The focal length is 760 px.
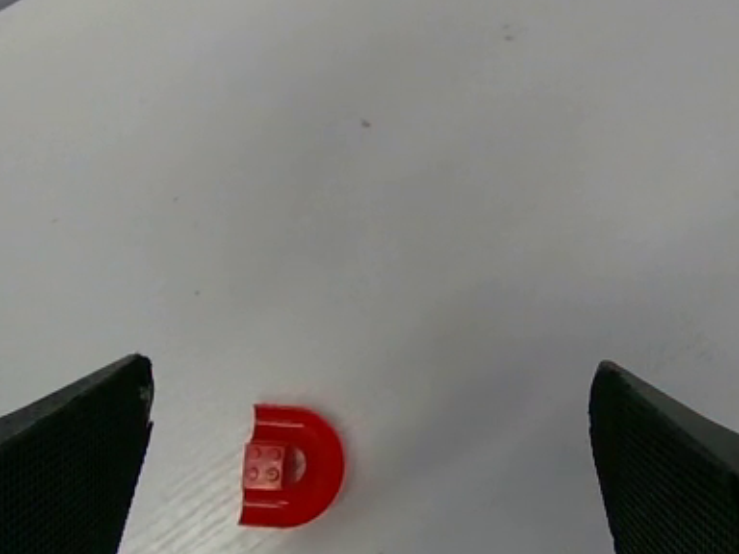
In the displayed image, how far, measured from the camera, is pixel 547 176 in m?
0.340

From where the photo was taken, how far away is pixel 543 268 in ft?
1.086

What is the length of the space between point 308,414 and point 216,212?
3.93 inches

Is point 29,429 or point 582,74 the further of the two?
point 582,74

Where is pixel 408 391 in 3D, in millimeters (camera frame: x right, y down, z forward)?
(17, 49, 320)

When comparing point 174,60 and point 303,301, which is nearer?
point 303,301

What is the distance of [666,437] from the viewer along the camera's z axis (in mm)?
105

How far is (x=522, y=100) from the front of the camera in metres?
0.349

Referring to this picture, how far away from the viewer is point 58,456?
11.0 centimetres

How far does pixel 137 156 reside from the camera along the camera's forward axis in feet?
1.132

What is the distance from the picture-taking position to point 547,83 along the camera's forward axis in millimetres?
350

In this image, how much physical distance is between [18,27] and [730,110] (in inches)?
13.30

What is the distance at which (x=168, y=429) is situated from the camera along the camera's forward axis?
318mm

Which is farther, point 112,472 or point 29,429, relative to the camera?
point 112,472

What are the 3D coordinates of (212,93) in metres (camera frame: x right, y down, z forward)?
(-0.072, -0.085, 0.352)

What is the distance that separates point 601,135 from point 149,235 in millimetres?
210

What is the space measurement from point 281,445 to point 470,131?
163 mm

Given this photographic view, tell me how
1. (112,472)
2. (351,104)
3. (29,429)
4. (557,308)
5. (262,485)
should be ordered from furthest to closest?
(351,104)
(557,308)
(262,485)
(112,472)
(29,429)

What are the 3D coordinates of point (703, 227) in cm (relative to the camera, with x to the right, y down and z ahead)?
(15.1, -2.2, 33.4)

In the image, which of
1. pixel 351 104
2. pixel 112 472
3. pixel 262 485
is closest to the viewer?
pixel 112 472

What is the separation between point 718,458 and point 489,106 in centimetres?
27.5

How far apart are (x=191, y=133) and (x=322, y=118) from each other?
2.36 inches

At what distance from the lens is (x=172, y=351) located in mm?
325
